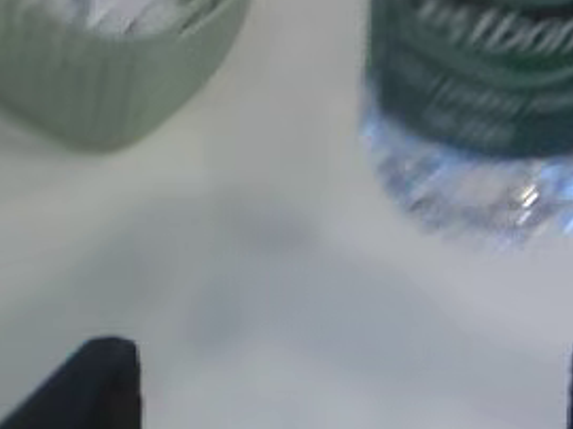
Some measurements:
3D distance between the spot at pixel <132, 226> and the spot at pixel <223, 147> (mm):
78
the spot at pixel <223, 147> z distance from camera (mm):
595
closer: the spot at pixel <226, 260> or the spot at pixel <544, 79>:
spot at pixel <544, 79>
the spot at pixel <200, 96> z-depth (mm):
622
